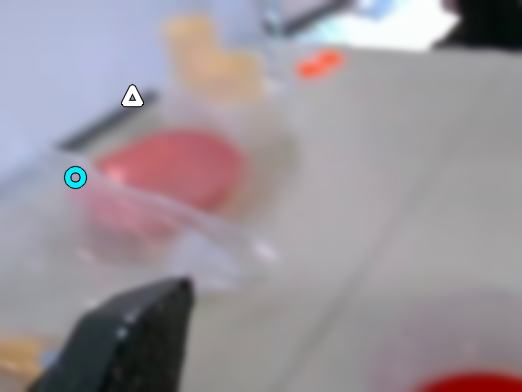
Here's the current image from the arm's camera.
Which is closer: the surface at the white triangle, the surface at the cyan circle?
the surface at the cyan circle
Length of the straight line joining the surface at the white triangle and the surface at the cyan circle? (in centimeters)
37.8 centimeters
